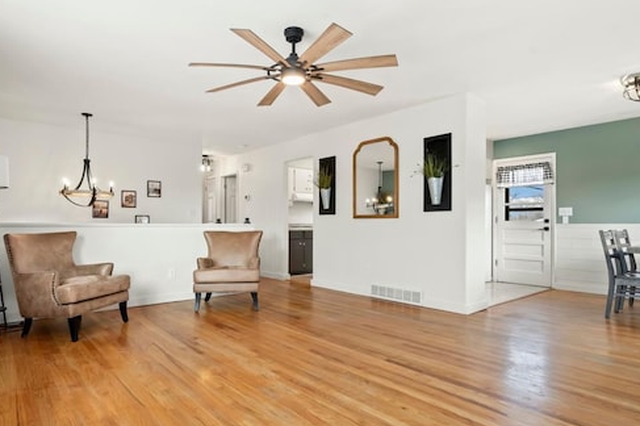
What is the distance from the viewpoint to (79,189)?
5.75 m

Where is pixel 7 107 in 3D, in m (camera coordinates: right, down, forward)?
(-4.03, -1.36, 4.84)

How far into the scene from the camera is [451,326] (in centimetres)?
401

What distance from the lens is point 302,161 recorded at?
7414 millimetres

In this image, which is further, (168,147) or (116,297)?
(168,147)

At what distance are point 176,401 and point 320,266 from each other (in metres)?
4.26

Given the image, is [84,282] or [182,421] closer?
[182,421]

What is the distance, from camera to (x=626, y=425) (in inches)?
82.8

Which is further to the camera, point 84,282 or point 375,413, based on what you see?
point 84,282

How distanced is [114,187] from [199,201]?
4.90 feet

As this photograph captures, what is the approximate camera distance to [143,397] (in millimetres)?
2250

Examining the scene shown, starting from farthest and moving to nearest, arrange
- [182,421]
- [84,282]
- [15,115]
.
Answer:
[15,115] > [84,282] > [182,421]

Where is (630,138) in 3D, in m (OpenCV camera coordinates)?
(4.34, -1.03, 5.80)

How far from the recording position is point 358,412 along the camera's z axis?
2157 millimetres

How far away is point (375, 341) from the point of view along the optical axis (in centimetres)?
347

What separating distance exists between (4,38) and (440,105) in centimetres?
440

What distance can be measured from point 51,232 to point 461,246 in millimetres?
4660

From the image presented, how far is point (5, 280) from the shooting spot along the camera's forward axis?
12.9ft

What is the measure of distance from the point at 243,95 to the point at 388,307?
3.09 m

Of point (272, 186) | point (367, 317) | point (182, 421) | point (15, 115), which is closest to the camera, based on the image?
point (182, 421)

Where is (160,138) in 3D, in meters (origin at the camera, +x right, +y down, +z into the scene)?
(-2.80, -1.30, 6.73)

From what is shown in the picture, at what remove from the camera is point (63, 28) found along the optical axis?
2.92m

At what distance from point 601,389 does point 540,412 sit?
2.05 ft
